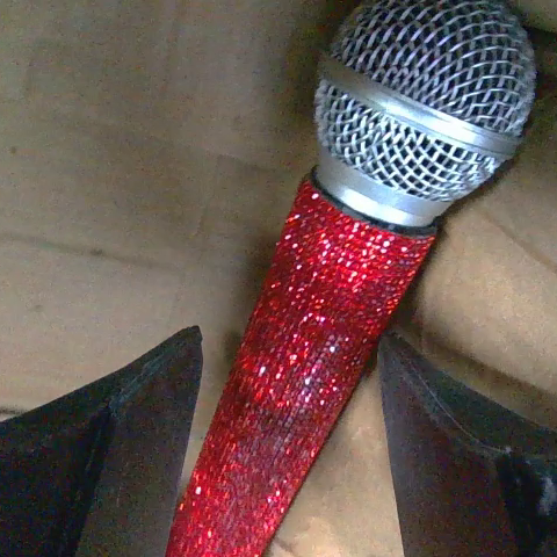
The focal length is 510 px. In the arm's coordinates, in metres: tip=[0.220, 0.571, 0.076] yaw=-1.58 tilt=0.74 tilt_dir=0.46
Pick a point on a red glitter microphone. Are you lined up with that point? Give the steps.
Red glitter microphone: at (426, 69)
Going straight down, the gripper lands at: (287, 339)
Offset right in the picture: about 0.040 m
Offset up in the picture: about 0.069 m
Picture right, in the arm's axes = (cos(yaw), sin(yaw)) = (cos(-1.58), sin(-1.58)) = (-0.009, -1.000)
Picture up, in the arm's axes = (-sin(yaw), cos(yaw)) = (1.000, -0.009)
Move = offset right * picture right + offset up * picture up = 0.040 * (-0.009, -1.000) + 0.069 * (1.000, -0.009) = (0.069, -0.041) m
Target = tip + move = (0.220, 0.571) + (0.069, -0.041) = (0.289, 0.530) m
Length of the move = sqrt(0.069^2 + (-0.041)^2) = 0.080 m
Lined up (within 0.02 m)? 0.080 >= 0.02, so no
